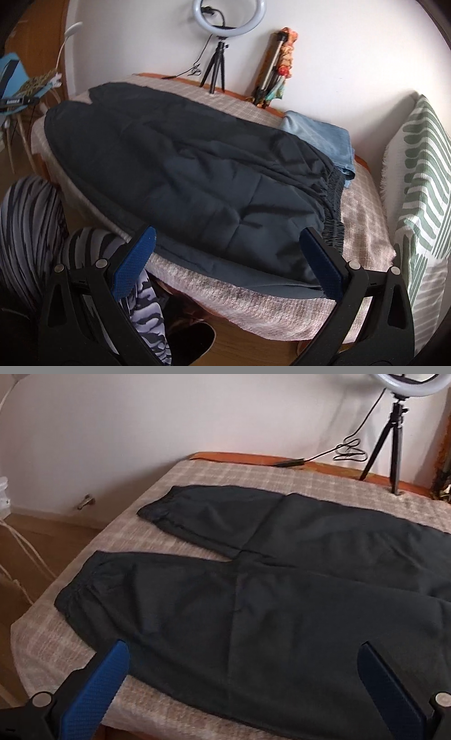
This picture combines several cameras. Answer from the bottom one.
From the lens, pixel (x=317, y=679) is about 22 centimeters away.
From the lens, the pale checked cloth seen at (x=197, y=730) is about 20 centimeters away.
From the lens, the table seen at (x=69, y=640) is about 27 centimeters away.
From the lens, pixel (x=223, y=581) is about 31 centimeters away.
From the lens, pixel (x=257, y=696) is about 21 centimeters away.
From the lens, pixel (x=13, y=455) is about 94 centimeters away.
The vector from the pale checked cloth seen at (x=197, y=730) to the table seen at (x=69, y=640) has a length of 17 centimeters.
